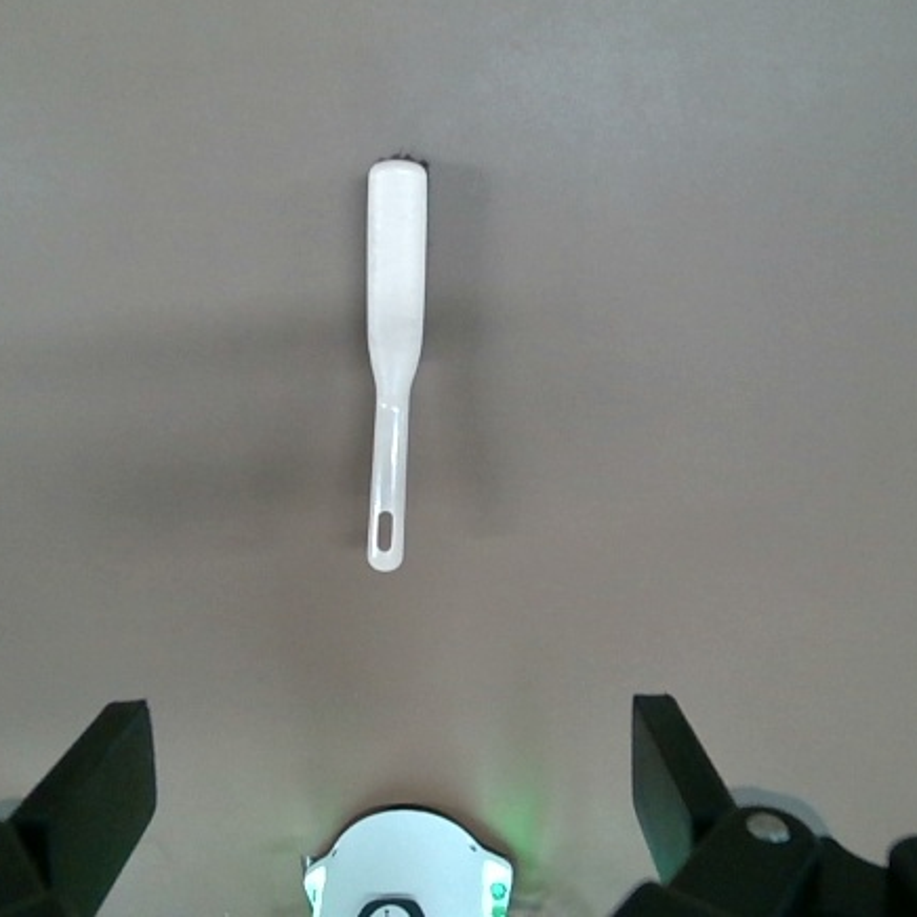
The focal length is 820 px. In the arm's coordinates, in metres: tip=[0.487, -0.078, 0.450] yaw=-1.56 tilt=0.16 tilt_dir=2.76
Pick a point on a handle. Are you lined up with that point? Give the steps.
Handle: pixel (392, 413)
Going straight down, the gripper lands at: (464, 333)
Error right in the image ≈ -0.051 m
Error up in the image ≈ -0.051 m
Image right, in the arm's axes = (cos(yaw), sin(yaw)) = (cos(-1.56), sin(-1.56)) = (0.011, -1.000)
Image up, in the arm's axes = (-sin(yaw), cos(yaw)) = (1.000, 0.011)
Move = error right * image right + error up * image up = -0.051 * (0.011, -1.000) + (-0.051) * (1.000, 0.011) = (-0.052, 0.050) m
Goal = tip + move = (0.487, -0.078) + (-0.052, 0.050) = (0.435, -0.028) m
Distance to move = sqrt((-0.052)^2 + 0.050^2) = 0.072 m
Lined up (within 0.02 m)? 0.072 >= 0.02, so no
